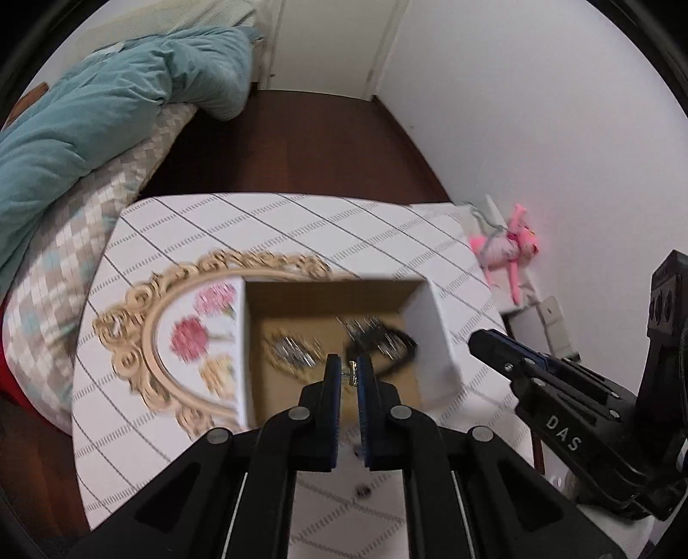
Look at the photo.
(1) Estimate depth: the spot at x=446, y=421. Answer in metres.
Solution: 0.257
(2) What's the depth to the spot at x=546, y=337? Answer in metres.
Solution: 0.681
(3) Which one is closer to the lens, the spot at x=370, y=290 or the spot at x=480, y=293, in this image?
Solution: spot at x=370, y=290
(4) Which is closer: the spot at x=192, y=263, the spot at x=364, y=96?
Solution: spot at x=192, y=263
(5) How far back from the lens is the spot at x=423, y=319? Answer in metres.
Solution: 0.263
